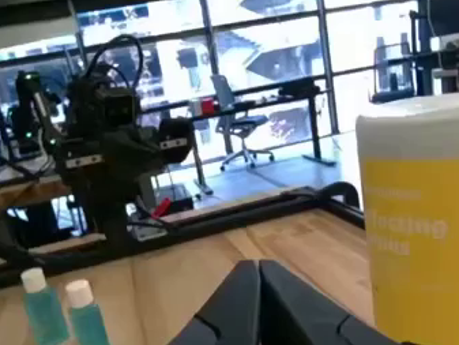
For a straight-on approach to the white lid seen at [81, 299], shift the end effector 15 cm left and 18 cm down.
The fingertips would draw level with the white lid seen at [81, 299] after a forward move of 27 cm.
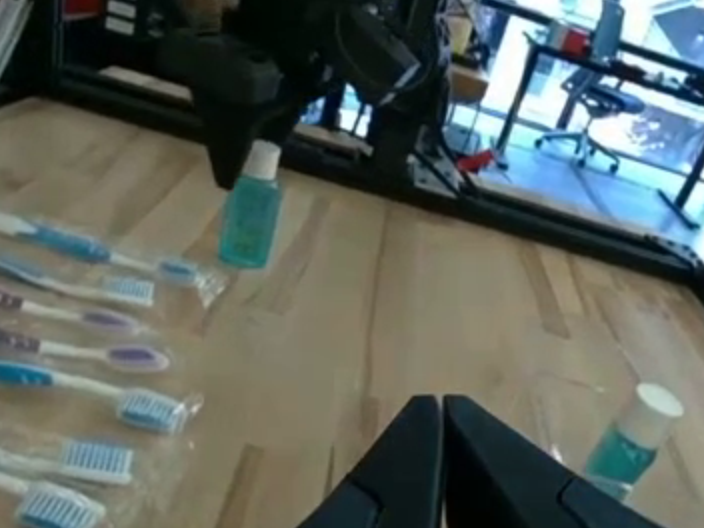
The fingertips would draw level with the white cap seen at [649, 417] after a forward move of 15 cm.
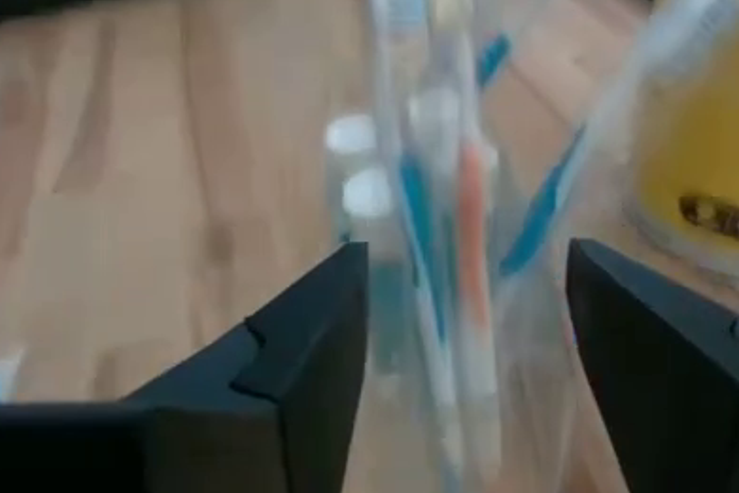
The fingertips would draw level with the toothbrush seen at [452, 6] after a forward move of 8 cm.
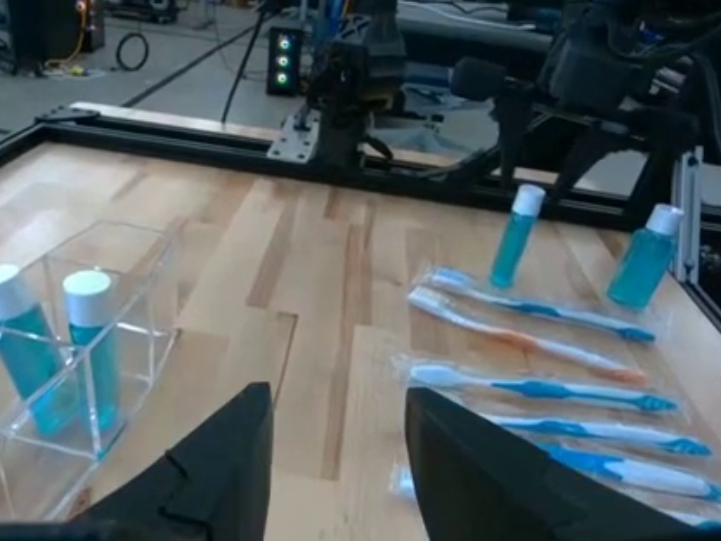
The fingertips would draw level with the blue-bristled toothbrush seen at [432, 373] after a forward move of 26 cm.
